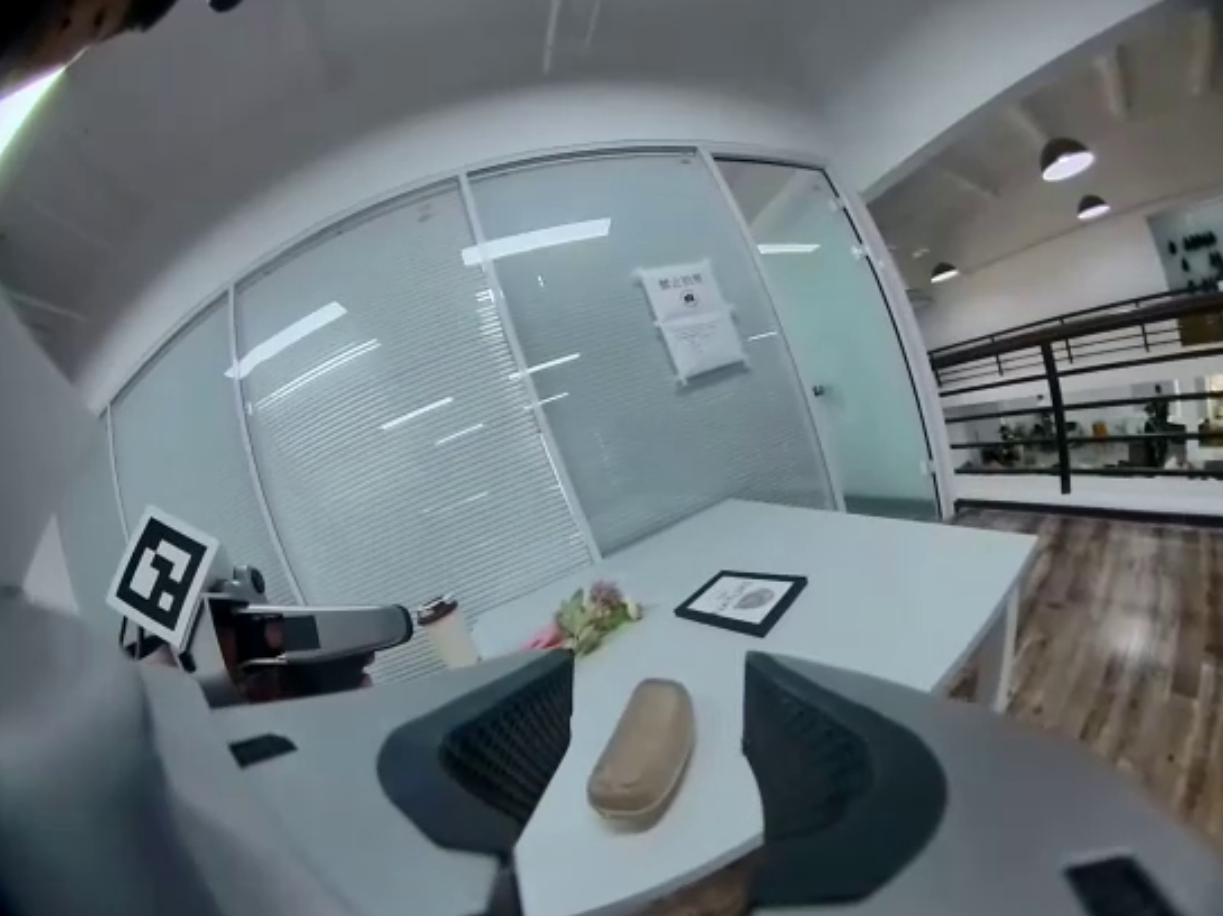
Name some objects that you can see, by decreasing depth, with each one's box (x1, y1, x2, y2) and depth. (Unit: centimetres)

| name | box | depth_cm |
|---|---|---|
| white paper sign | [637, 258, 747, 379] | 124.6 |
| flower bouquet | [525, 581, 642, 656] | 60.5 |
| white paper sign | [689, 575, 790, 624] | 59.7 |

